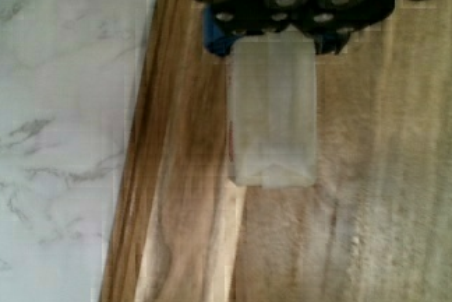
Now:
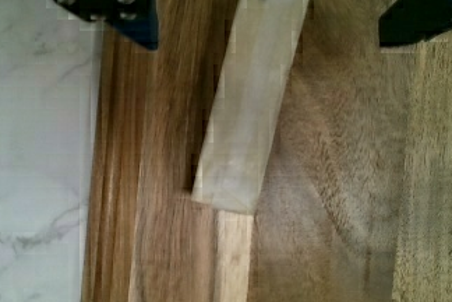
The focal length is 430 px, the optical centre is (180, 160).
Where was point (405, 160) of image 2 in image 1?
[369, 135]
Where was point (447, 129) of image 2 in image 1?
[403, 113]
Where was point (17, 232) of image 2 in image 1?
[70, 170]
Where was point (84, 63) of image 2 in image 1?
[134, 47]
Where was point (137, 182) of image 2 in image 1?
[164, 136]
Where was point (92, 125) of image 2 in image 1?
[135, 93]
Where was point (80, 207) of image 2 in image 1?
[119, 155]
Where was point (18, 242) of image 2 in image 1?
[70, 177]
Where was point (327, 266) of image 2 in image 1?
[302, 211]
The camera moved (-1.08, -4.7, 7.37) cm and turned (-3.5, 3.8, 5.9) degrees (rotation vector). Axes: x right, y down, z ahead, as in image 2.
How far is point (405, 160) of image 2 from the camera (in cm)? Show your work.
Same point in image 1: (369, 135)
Lens distortion: small
Corrected for the turn = (369, 135) rotated by (3.5, -3.8, -5.9) degrees = (332, 92)
Parallax in x = 332 - 405 = -73 px
Pixels from centre = 332 - 180 = 152 px
Depth = (focal length * move right - pixels from centre * move ahead) / parallax = (430 * (-1.08) - 152 * 7.37) / (-73) = (-464.4 - 1120.24) / (-73) = -1584.64 / (-73) = 21.7 cm
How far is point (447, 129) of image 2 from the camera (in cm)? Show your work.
Same point in image 1: (403, 113)
Lens distortion: small
Corrected for the turn = (403, 113) rotated by (3.5, -3.8, -5.9) degrees = (363, 67)
Parallax in x = 363 - 447 = -84 px
Pixels from centre = 363 - 180 = 183 px
Depth = (focal length * move right - pixels from centre * move ahead) / parallax = (430 * (-1.08) - 183 * 7.37) / (-84) = (-464.4 - 1348.71) / (-84) = -1813.11 / (-84) = 21.6 cm
